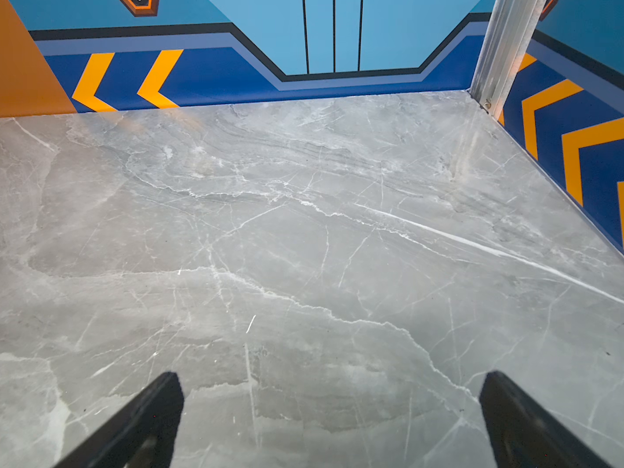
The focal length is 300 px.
[request] Is it more than 9.8 centimetres from the camera to point (x=163, y=270)?
[A] Yes
[B] No
[reply] A
[request] What distance separates point (x=291, y=296) from point (x=163, y=270)?
[A] 37.4 centimetres
[B] 9.9 centimetres
[C] 19.2 centimetres
[reply] B
[request] Which is closer to where the photo was taken from, point (x=297, y=248) or point (x=144, y=121)?
[A] point (x=144, y=121)
[B] point (x=297, y=248)
[reply] B
[request] Please give distance of point (x=375, y=466) from point (x=297, y=248).
[A] 13.7 centimetres
[B] 27.5 centimetres
[reply] A
